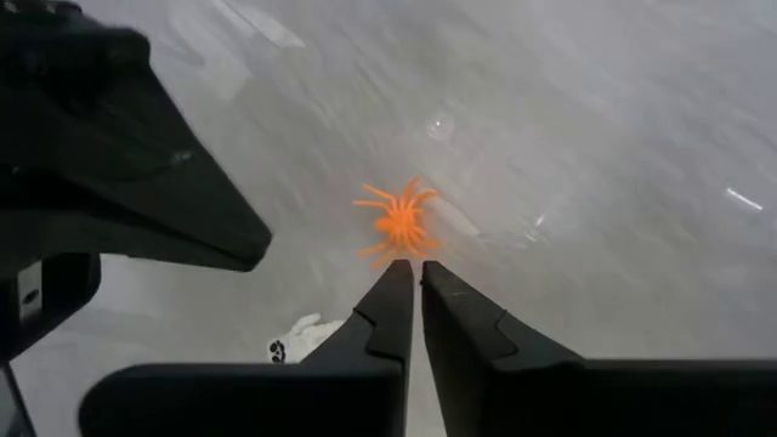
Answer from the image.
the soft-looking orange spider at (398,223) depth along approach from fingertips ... 3.7 cm
